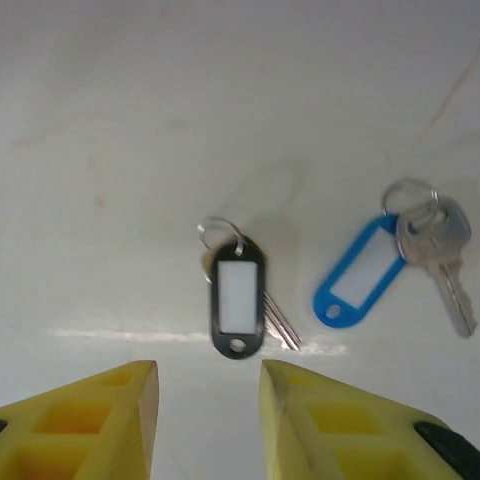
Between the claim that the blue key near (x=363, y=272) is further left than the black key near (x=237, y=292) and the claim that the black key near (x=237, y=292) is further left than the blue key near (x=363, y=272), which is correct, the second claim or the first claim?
the second claim

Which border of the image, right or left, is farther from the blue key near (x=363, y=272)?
left

